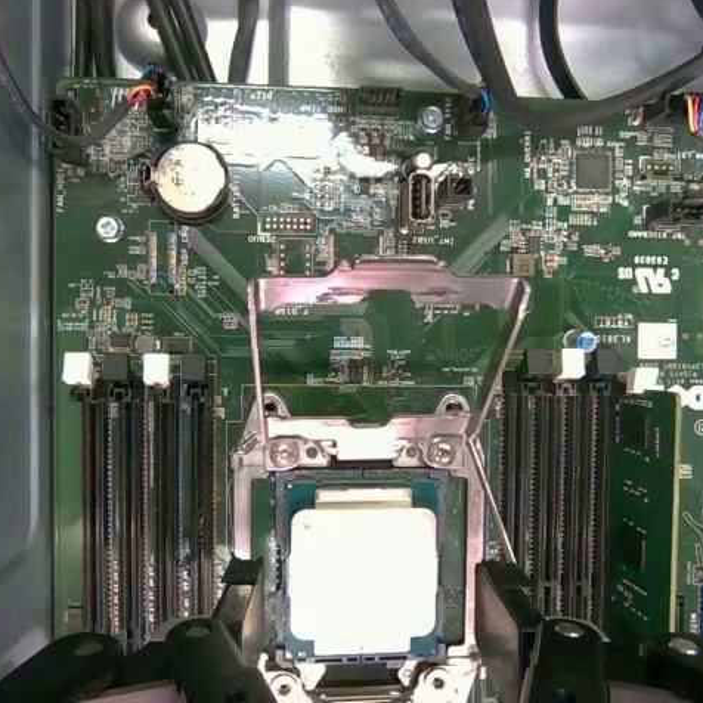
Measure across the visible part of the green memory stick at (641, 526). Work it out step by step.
Real size: about 6.8 cm
Edge pixels: (638, 636), (645, 398)
Size in the image = sqrt((645 - 638)^2 + (636 - 398)^2) = 238 px
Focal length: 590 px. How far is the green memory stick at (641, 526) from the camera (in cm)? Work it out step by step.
Depth = focal length * real size / size in the image = 590 * 6.8 / 238 = 16.9 cm
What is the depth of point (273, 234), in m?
0.17
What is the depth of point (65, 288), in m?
0.17
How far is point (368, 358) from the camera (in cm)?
17.8
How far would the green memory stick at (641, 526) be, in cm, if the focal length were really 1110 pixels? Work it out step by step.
Depth = focal length * real size / size in the image = 1110 * 6.8 / 238 = 31.7 cm
